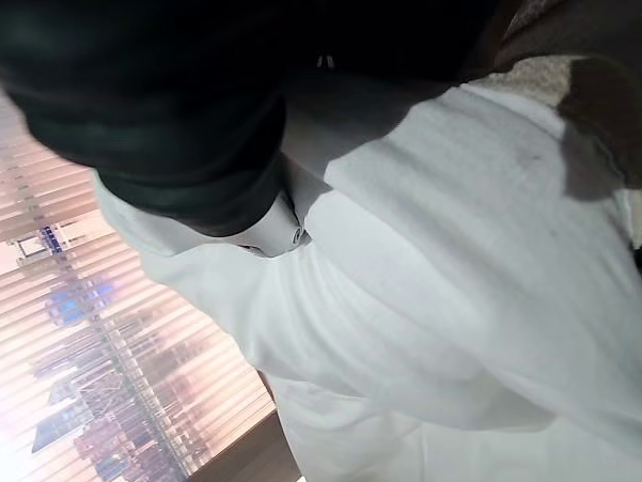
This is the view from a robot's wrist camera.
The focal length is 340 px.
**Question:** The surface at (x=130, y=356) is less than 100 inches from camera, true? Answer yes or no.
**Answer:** Yes

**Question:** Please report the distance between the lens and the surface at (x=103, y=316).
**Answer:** 42.6 inches

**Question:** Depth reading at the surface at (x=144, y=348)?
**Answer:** 44.7 inches

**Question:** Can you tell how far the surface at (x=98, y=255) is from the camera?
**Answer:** 43.3 inches

